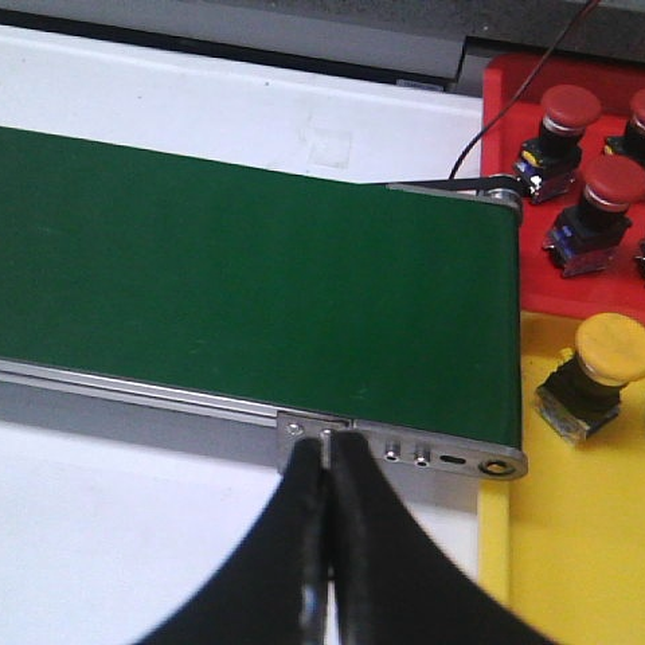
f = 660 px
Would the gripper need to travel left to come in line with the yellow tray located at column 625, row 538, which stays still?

no

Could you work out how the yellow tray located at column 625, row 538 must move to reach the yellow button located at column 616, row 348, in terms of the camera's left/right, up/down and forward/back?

left: 1.3 centimeters, up: 9.7 centimeters, back: 2.1 centimeters

